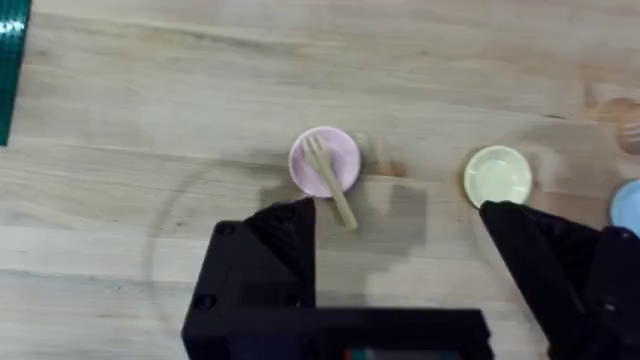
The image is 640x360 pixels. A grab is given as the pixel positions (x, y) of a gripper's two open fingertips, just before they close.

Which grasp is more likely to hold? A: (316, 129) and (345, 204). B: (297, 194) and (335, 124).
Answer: B

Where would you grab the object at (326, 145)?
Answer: [[283, 177], [363, 178]]

